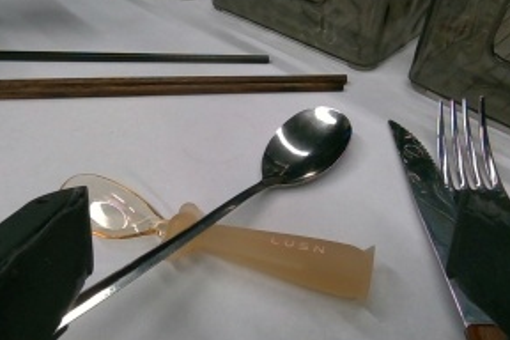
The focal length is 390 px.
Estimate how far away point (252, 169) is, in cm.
18.3
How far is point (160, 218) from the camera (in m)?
0.167
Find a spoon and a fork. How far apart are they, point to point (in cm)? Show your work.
Spoon: pixel (307, 146), depth ~ 18.0 cm
Fork: pixel (466, 165), depth ~ 17.0 cm
Difference in the image plane ~ 6.9 cm
Depth difference = 18.0 - 17.0 = 1.0 cm
Straight-line distance = sqrt(difference in the image plane**2 + depth difference**2) = sqrt(6.9**2 + 1.0**2) = 7.0 cm
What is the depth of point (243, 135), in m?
0.200
